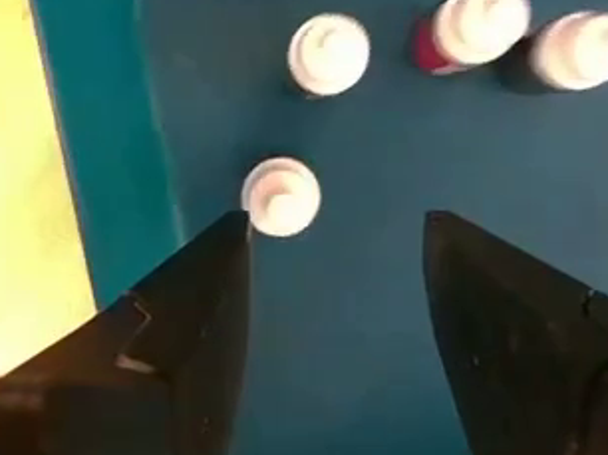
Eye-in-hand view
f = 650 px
The real-world width of the white cap at 328,48 is close to 1.8 cm.
As far as I can tell, the white cap at 328,48 is 14.0 cm from the camera.
In camera coordinates, the small white-capped bottle at 479,22 has a depth of 14.1 cm.
